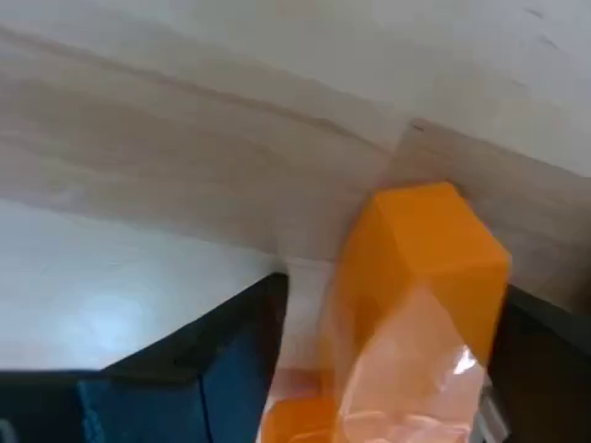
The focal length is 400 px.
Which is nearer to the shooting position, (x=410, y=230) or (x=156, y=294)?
(x=410, y=230)

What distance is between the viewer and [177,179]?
9.2cm

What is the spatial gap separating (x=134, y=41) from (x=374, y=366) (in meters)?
0.077

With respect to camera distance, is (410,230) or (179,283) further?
(179,283)

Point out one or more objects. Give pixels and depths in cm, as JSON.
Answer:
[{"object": "orange block", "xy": [415, 307], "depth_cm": 7.1}]

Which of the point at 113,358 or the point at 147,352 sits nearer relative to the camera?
the point at 147,352

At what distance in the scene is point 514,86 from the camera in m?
0.081

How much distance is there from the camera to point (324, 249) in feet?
0.338

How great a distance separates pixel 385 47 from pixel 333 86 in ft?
0.042

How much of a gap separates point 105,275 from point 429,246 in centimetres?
8.1

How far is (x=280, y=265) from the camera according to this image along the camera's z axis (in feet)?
0.346

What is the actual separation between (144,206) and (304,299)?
1.90 inches

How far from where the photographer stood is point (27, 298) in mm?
109

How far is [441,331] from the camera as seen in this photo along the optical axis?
0.242 feet

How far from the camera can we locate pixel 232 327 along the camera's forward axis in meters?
0.074

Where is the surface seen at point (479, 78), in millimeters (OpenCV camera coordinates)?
(39, -30, 80)

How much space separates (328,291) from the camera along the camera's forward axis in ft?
0.360

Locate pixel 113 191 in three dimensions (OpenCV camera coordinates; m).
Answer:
(-0.040, -0.007, 0.093)
